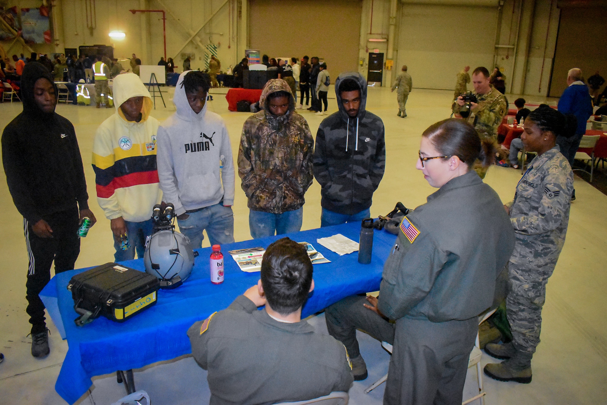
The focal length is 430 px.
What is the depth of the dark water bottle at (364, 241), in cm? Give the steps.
Edges: (368, 218), (364, 263)
Actual span ≈ 26.2 cm
Apparent span = sqrt((368 - 364)^2 + (263 - 218)^2) = 45 px
Distance = focal length * actual span / apparent span = 430 * 26.2 / 45 = 250.4 cm
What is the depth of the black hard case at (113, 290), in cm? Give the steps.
Edges: (74, 301), (159, 282)
Actual span ≈ 37.6 cm
Apparent span = sqrt((159 - 74)^2 + (301 - 282)^2) = 87 px
Distance = focal length * actual span / apparent span = 430 * 37.6 / 87 = 185.8 cm
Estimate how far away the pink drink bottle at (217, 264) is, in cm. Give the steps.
Edges: (215, 244), (217, 284)
Actual span ≈ 20.1 cm
Apparent span = sqrt((217 - 215)^2 + (284 - 244)^2) = 40 px
Distance = focal length * actual span / apparent span = 430 * 20.1 / 40 = 216.1 cm
